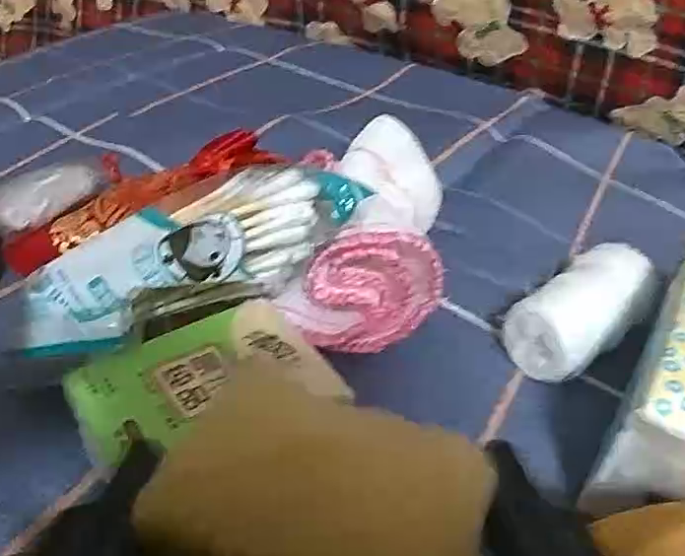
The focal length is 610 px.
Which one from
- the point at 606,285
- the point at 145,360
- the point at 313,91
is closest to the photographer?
the point at 145,360

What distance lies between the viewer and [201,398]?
5.97 inches

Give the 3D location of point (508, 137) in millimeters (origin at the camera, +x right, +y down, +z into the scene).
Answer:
(107, -91, 375)

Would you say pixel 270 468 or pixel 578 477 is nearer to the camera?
pixel 270 468

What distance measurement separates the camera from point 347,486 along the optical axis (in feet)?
0.319

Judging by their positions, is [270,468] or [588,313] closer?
[270,468]

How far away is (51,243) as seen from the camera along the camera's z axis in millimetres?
202

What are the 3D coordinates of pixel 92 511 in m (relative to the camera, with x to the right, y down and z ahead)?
(-0.041, 0.038, 0.088)

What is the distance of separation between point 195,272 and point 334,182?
5.1cm

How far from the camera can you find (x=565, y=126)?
0.407m

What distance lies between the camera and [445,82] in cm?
44.0

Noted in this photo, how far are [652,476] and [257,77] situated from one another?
0.365 meters

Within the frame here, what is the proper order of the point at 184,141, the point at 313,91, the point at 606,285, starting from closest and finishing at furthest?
the point at 606,285 → the point at 184,141 → the point at 313,91

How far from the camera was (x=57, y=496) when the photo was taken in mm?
149

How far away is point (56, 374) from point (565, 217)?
0.255 meters

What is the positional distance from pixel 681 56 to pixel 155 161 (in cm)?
35.5

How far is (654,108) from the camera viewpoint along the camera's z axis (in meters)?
0.393

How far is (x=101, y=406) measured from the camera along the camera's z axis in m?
0.147

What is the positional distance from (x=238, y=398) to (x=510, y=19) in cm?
39.7

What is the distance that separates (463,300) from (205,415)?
0.153 meters

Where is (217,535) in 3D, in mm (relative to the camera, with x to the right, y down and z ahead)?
(-20, 41, 89)

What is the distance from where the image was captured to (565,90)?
1.388 ft

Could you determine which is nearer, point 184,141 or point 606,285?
point 606,285
